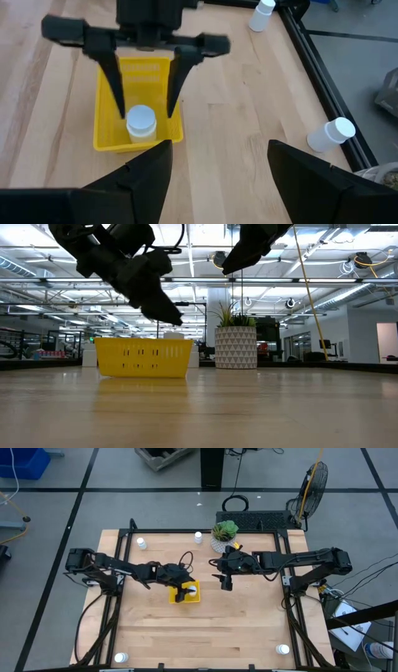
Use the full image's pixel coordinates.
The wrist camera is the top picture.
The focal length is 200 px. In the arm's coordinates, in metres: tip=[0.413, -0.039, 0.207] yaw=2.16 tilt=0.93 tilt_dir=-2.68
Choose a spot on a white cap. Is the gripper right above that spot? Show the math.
White cap: pixel (141, 122)
Where the gripper would land: (181, 203)
Error right in the picture: about -0.063 m
Error up in the picture: about 0.083 m
Picture right, in the arm's axes = (cos(yaw), sin(yaw)) = (cos(2.16), sin(2.16)) = (-0.556, 0.831)
Picture up, in the arm's axes = (-sin(yaw), cos(yaw)) = (-0.831, -0.556)
Move = error right * picture right + error up * picture up = -0.063 * (-0.556, 0.831) + 0.083 * (-0.831, -0.556) = (-0.034, -0.099) m
Target = tip + move = (0.413, -0.039) + (-0.034, -0.099) = (0.379, -0.138) m
Length of the move = sqrt((-0.034)^2 + (-0.099)^2) = 0.105 m
Lined up (within 0.02 m)? 0.105 >= 0.02, so no
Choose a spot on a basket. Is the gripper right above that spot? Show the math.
Basket: pixel (106, 134)
Where the gripper would land: (181, 203)
Error right in the picture: about -0.117 m
Error up in the picture: about 0.086 m
Picture right, in the arm's axes = (cos(yaw), sin(yaw)) = (cos(2.16), sin(2.16)) = (-0.556, 0.831)
Picture up, in the arm's axes = (-sin(yaw), cos(yaw)) = (-0.831, -0.556)
Move = error right * picture right + error up * picture up = -0.117 * (-0.556, 0.831) + 0.086 * (-0.831, -0.556) = (-0.006, -0.145) m
Target = tip + move = (0.413, -0.039) + (-0.006, -0.145) = (0.407, -0.184) m
Length of the move = sqrt((-0.006)^2 + (-0.145)^2) = 0.145 m
Lined up (within 0.02 m)? 0.145 >= 0.02, so no
